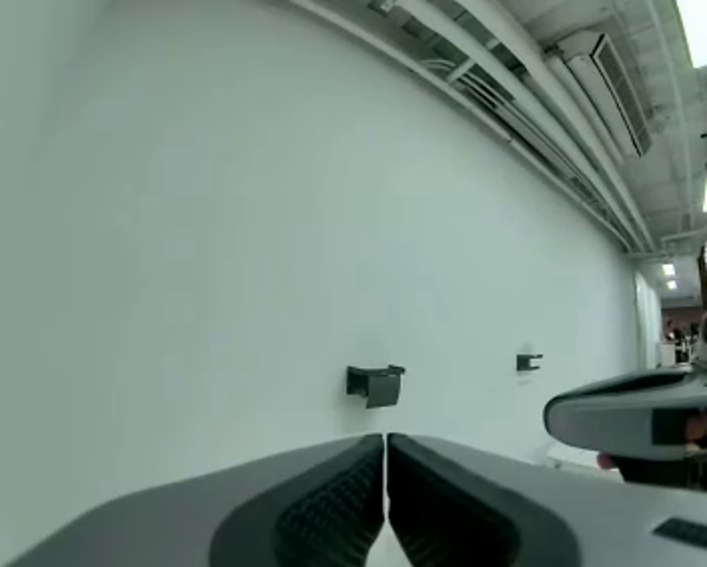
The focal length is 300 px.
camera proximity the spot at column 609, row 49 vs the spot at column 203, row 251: The spot at column 203, row 251
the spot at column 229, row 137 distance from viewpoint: 0.89 metres
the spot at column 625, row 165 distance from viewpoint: 2.14 metres
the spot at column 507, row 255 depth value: 1.61 metres
